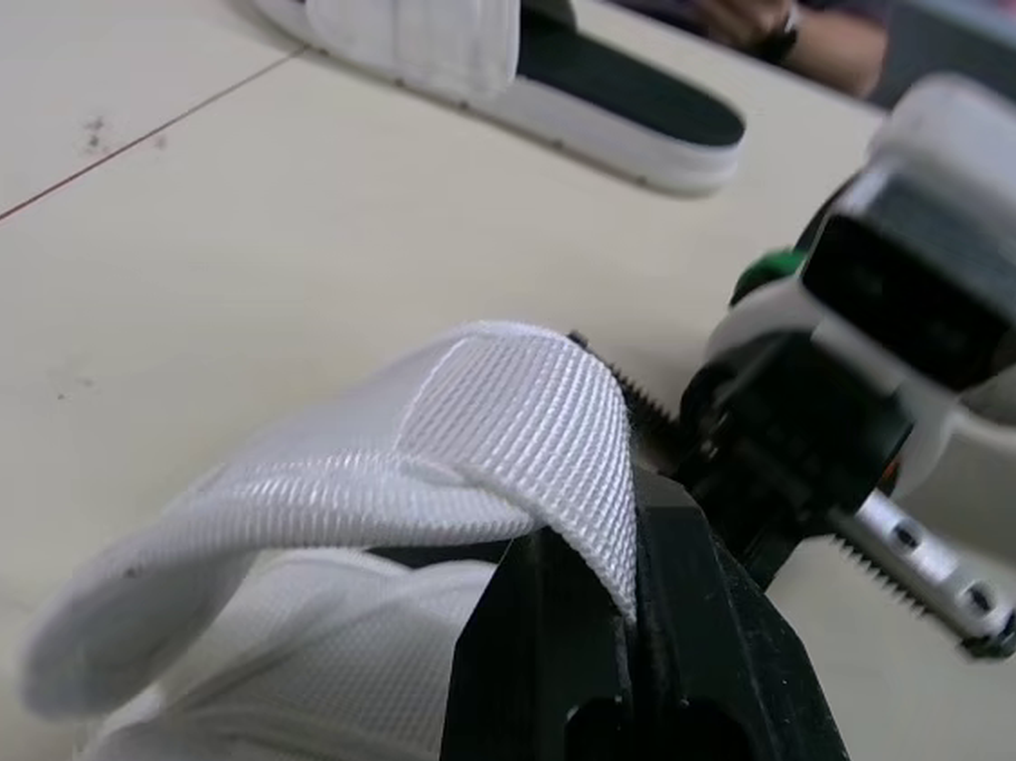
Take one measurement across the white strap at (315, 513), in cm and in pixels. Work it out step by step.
Physical size ≈ 5.2 cm
Edges: (109, 550), (629, 457)
Size in the image = √((629 − 109)² + (550 − 457)²) = 528 px
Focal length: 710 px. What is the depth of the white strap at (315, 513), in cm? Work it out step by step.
Distance from the camera = focal length × physical size ÷ size in the image = 710 × 5.2 ÷ 528 = 7.0 cm
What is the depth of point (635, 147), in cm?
34.3
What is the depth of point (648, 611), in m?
0.06
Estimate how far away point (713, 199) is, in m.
0.36
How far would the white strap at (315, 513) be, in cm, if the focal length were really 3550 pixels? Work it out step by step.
Distance from the camera = focal length × physical size ÷ size in the image = 3550 × 5.2 ÷ 528 = 35.0 cm
